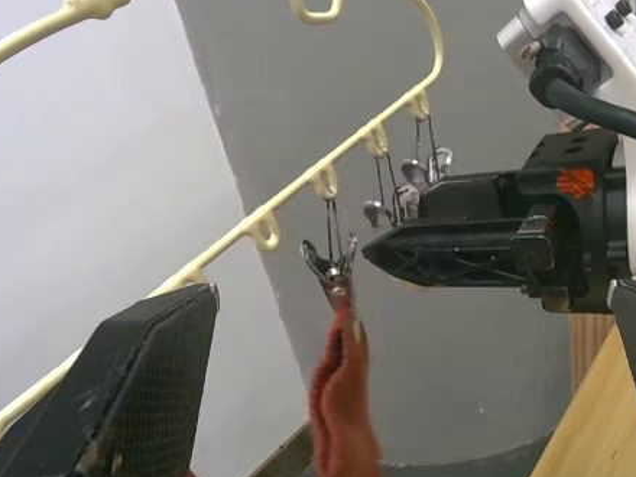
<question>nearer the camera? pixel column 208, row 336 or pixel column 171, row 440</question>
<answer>pixel column 171, row 440</answer>
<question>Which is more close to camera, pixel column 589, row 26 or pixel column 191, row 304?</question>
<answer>pixel column 191, row 304</answer>
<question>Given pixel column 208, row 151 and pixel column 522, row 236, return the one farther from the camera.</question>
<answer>pixel column 208, row 151</answer>
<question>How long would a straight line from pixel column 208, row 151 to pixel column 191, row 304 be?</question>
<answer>88.0 centimeters</answer>
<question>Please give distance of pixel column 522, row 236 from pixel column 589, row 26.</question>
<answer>6.3 centimeters</answer>
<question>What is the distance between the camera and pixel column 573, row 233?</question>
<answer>18.2 centimeters</answer>
